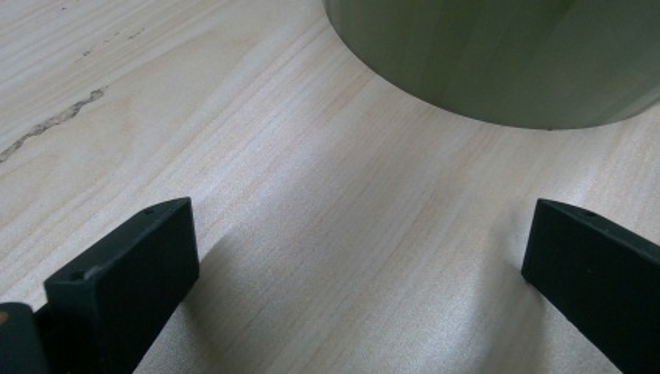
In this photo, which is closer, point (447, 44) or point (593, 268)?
point (593, 268)

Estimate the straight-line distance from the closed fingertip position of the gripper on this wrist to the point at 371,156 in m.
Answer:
0.019

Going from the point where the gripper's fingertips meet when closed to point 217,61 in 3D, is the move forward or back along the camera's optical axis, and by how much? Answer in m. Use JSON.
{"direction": "forward", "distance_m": 0.023}

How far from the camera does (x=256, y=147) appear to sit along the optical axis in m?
0.118

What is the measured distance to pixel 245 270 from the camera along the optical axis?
99 mm

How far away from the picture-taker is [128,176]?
0.113 m

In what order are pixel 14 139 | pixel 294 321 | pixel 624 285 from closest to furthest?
pixel 624 285
pixel 294 321
pixel 14 139

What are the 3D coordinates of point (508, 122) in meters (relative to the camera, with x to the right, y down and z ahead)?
(0.064, -0.023, 0.120)

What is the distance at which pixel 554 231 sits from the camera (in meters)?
0.077

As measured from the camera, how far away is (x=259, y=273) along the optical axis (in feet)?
0.325

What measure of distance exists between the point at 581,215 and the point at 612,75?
51mm

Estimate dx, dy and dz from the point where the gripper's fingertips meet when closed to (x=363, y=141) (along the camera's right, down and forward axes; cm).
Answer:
(0.2, -2.4, 0.6)

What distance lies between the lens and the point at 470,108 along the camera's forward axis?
0.392 ft

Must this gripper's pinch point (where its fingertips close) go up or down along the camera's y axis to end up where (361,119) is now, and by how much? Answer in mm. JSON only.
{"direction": "up", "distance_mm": 32}

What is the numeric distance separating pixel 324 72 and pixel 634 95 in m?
0.104

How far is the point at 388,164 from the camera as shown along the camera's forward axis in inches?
4.55

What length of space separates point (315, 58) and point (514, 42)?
0.242ft

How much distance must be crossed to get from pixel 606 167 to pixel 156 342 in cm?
15.2

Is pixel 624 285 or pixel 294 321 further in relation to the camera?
pixel 294 321

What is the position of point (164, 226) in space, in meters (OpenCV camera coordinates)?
(-0.035, 0.008, 0.072)

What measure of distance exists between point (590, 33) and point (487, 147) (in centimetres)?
4.4

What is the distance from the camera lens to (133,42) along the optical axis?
0.462 ft

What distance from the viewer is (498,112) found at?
11.7 centimetres

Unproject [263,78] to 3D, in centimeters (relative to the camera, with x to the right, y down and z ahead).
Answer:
(-2.6, -4.2, 13.2)

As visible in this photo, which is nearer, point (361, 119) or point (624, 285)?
point (624, 285)

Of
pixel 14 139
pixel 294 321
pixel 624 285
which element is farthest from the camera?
pixel 14 139

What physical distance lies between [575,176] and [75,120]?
0.178 m
